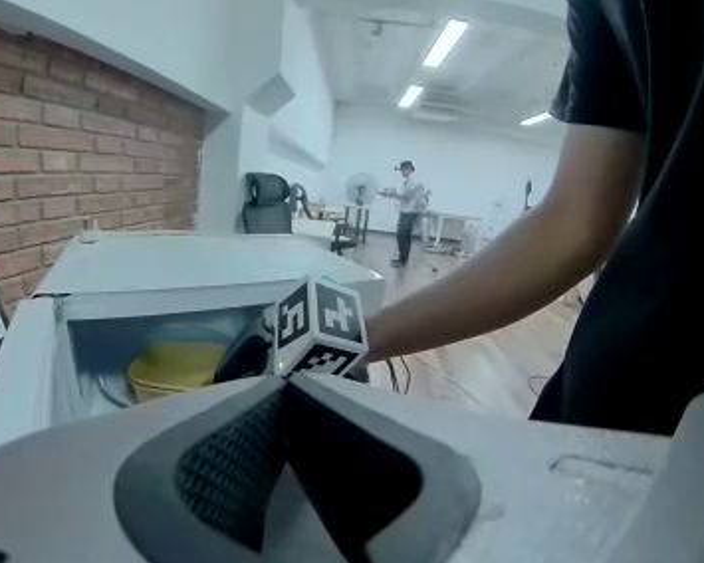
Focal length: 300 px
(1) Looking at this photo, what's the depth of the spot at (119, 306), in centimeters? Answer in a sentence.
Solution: From where the picture was taken, the spot at (119, 306) is about 25.8 cm away.
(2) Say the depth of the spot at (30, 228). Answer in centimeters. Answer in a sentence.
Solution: From where the picture was taken, the spot at (30, 228) is about 44.0 cm away.
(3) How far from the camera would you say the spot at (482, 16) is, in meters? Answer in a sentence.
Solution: The spot at (482, 16) lies at roughly 1.225 m from the camera.
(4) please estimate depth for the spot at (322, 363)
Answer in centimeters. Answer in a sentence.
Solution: The distance from the camera to the spot at (322, 363) is 26.9 cm.
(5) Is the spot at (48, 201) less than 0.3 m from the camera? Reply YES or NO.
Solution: NO
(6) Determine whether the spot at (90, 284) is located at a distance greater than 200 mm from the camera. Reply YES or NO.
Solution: YES
